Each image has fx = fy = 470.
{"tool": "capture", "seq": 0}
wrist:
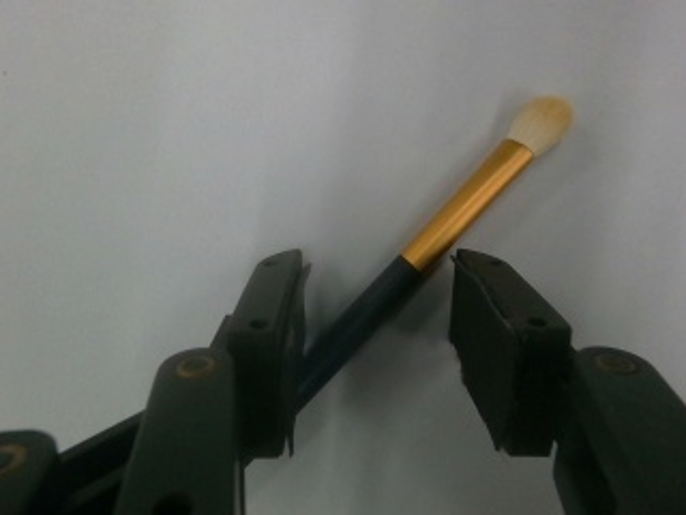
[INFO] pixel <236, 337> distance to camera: 0.07m
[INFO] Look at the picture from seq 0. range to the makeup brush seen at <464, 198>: 0.10m
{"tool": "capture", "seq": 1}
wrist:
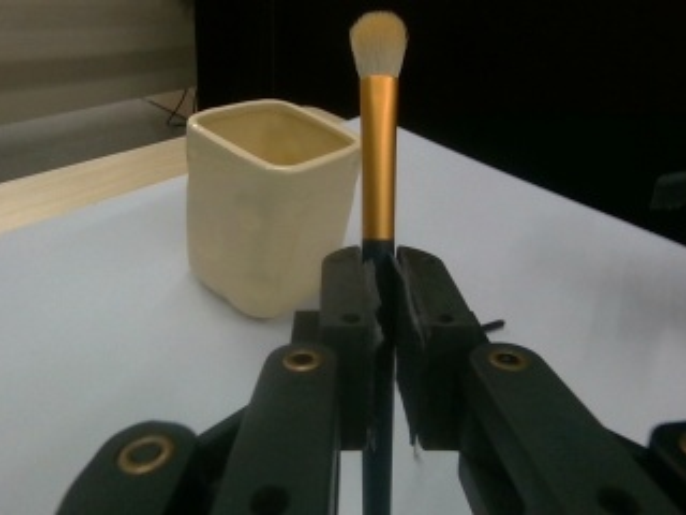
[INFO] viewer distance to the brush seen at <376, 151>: 0.09m
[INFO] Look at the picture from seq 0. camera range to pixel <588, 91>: 0.11m
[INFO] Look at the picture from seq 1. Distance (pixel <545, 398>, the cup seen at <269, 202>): 0.20m
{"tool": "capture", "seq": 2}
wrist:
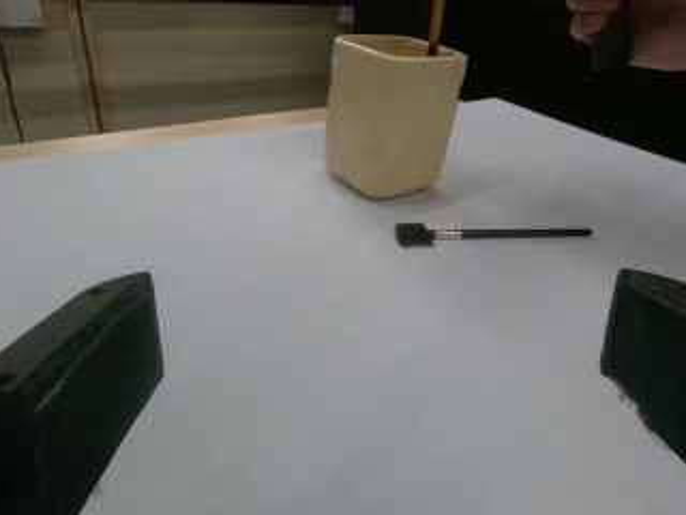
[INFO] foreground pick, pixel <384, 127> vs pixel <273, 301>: Pixel <273, 301>
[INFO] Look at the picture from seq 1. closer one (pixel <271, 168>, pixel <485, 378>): Pixel <485, 378>
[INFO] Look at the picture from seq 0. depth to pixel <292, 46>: 0.11m
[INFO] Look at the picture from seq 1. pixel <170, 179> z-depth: 0.45m
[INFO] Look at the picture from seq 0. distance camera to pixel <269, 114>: 0.11m
